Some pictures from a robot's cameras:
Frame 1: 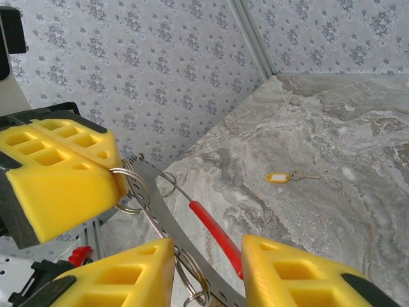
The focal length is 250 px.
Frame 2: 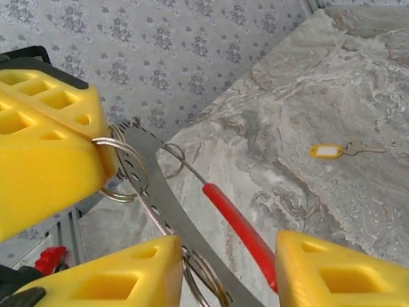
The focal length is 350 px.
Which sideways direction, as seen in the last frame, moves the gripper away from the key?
left
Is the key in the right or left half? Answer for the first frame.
right
